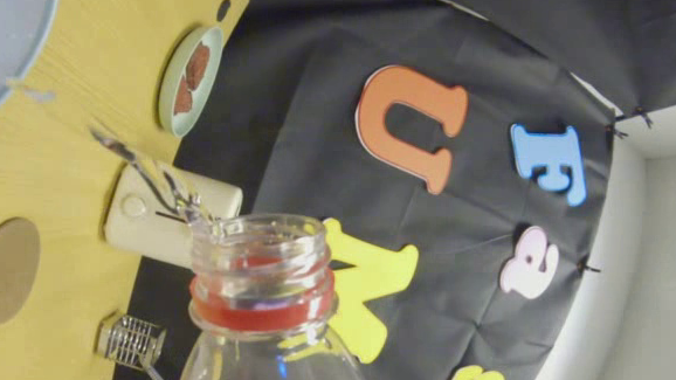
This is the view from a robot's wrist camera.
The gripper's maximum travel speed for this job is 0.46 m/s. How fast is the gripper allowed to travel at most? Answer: It may travel at up to 0.46 m/s.
depth of the round coaster located at (x=5, y=270)
In centimetres, please. Tell me briefly. Answer: I'd estimate 21.0 cm.
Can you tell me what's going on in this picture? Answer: Clear liquid is splashing at the mouth of a plastic bottle beside a wooden table with a dish and a few other items, with colourful letters on a black sheet in the background.
Give me the range from the camera to pixel (x=46, y=351). In centimetres, please. Tell me briefly. Answer: Around 28.6 cm.
Looking at this photo, what's the depth of pixel (x=470, y=357) (centimetres)? Tell me briefly. Answer: Estimated at 105.5 cm.
Estimate depth: pixel (x=46, y=241). In centimetres, please. Tell me briefly. Answer: I'd estimate 27.4 cm.
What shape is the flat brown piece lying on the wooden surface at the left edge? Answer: Round
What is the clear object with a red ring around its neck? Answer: A plastic bottle
